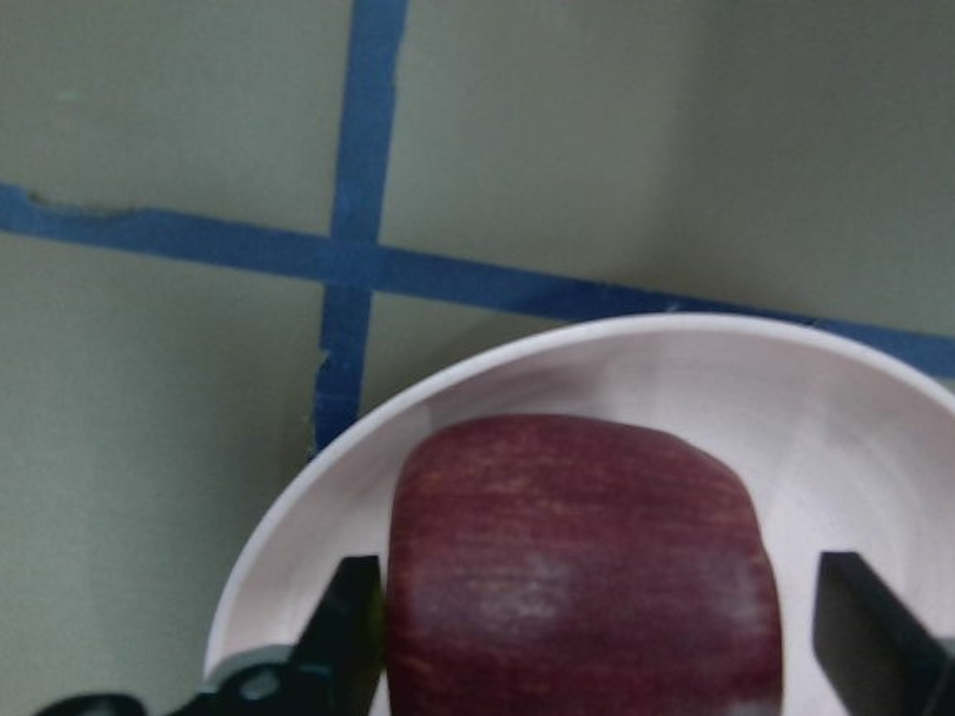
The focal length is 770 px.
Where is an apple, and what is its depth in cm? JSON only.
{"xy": [585, 635], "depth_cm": 10.9}
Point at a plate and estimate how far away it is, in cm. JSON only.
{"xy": [856, 455], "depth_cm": 17.3}
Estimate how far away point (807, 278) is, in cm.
16.6
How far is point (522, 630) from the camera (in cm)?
10.8
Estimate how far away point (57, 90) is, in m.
0.141
